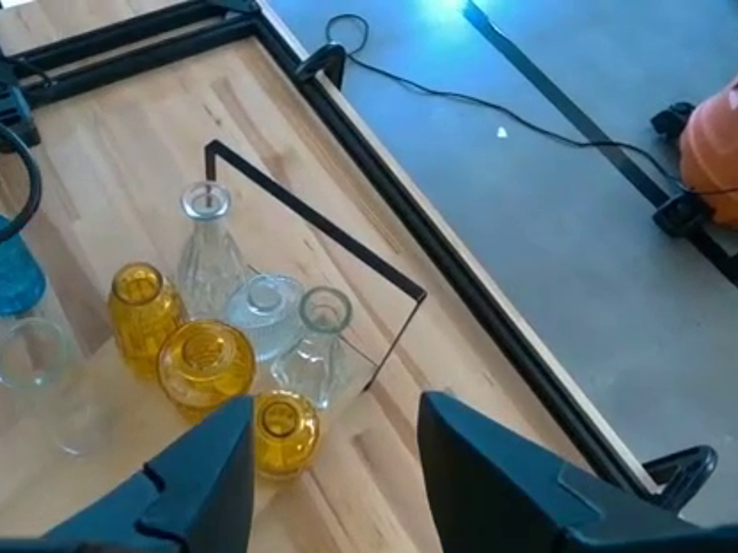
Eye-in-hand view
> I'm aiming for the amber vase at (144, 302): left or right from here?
left
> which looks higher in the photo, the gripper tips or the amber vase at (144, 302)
the amber vase at (144, 302)
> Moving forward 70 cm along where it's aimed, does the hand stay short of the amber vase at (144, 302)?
no
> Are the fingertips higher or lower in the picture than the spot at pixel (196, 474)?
higher
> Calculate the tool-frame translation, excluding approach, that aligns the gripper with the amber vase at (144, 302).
left: 11.1 cm; down: 7.8 cm
